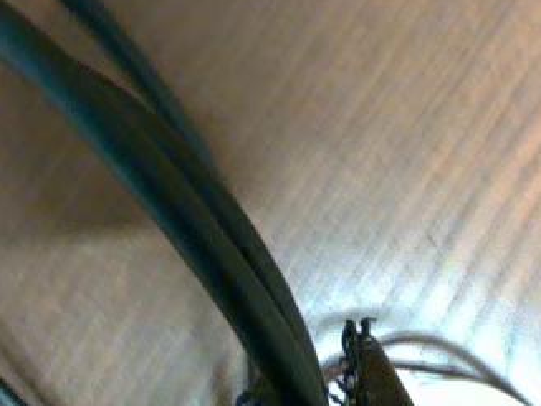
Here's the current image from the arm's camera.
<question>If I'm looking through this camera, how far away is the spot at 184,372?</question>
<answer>14.8 cm</answer>
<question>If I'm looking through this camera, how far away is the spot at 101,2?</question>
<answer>13.4 cm</answer>
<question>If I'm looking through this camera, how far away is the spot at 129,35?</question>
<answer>13.5 cm</answer>
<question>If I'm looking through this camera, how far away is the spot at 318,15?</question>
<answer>13.9 cm</answer>
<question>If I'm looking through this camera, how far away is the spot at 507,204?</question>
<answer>15.0 cm</answer>
